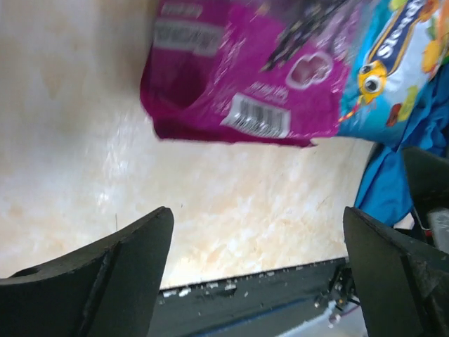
1. In the photo, compared with the purple bag near <246, 69>, is the plain blue cloth near <383, 200> down or up?
Down.
2. Which direction must the plain blue cloth near <383, 200> be moved, horizontally, to be centred in the photograph?
Left.
3. Look at the purple bag near <246, 69>. Is the plain blue cloth near <383, 200> closer to the camera than that, or farther?
Farther.
4. left or right: which way does the purple bag near <246, 69> go to reach the plain blue cloth near <383, 200>?
Right.
